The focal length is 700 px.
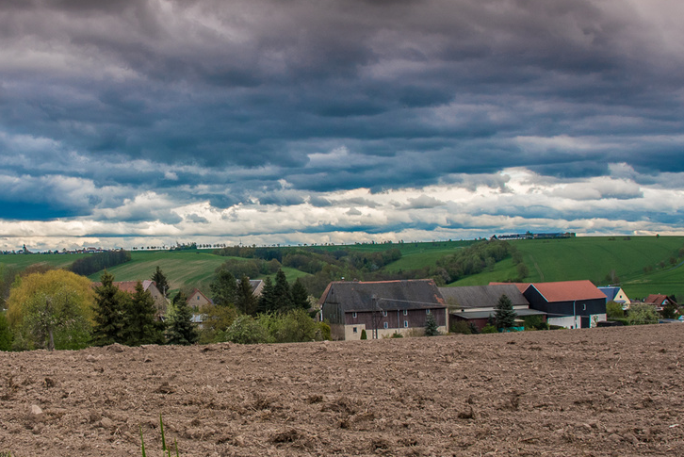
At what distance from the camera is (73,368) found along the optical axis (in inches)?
341

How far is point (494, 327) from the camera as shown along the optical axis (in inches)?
2982

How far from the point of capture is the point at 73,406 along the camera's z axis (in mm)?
6760

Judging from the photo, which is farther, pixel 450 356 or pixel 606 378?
pixel 450 356

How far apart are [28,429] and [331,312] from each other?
243ft

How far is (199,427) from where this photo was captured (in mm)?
6027

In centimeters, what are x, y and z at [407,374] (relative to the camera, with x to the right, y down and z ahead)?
(67, 165, 802)

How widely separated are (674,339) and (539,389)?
4.61 metres

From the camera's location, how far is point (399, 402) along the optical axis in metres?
6.75

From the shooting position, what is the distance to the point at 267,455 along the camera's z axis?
532cm

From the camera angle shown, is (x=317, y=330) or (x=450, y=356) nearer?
(x=450, y=356)

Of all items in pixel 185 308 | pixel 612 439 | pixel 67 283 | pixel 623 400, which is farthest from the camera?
pixel 67 283

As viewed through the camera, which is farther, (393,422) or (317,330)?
(317,330)

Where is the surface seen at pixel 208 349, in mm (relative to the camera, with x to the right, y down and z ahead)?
(-2049, 1838, 10295)

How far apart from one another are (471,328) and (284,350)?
64285 mm

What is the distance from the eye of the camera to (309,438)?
18.7 feet

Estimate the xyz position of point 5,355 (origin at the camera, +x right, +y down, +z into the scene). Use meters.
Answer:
(-5.26, 2.01, 10.14)

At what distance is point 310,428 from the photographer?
604 centimetres

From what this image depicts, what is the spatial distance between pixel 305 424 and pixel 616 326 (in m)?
9.53

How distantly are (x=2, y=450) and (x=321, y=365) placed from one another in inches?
167

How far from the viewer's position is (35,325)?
5485 centimetres

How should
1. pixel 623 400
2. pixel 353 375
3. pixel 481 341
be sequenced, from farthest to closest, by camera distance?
pixel 481 341
pixel 353 375
pixel 623 400

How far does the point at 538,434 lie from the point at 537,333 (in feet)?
21.8
